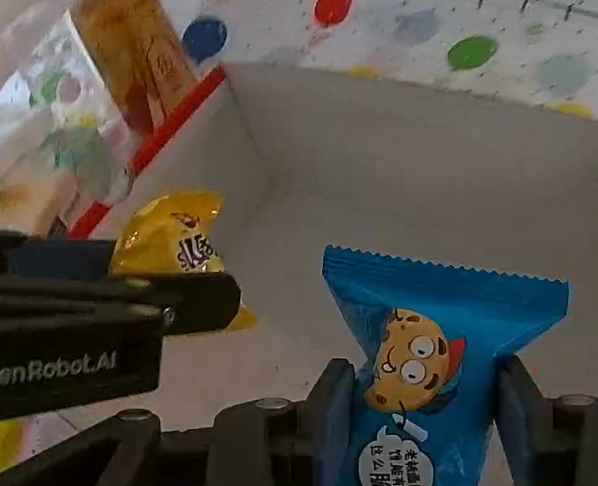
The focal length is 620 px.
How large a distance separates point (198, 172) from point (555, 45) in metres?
0.291

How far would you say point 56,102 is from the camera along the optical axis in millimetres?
481

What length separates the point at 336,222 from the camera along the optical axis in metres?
0.398

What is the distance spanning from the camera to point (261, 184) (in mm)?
428

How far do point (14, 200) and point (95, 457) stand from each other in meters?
0.359

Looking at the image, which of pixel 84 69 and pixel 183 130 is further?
pixel 84 69

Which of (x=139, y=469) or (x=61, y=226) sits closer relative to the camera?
(x=139, y=469)

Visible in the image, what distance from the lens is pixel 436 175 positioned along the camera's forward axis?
13.13 inches

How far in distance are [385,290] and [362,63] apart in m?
0.393

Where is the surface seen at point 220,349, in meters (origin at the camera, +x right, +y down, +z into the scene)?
(-0.048, 0.063, 0.372)

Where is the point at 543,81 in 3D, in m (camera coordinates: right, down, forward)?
(0.177, -0.120, 0.425)

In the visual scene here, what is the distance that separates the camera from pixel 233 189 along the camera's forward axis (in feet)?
1.332

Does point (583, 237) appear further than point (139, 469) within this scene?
Yes

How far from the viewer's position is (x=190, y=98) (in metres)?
0.355

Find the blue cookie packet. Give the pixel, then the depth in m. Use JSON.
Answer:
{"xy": [430, 402], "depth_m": 0.126}

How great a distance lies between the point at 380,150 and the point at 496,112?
3.29 inches

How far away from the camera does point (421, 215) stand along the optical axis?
0.366 m

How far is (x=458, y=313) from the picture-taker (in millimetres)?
138
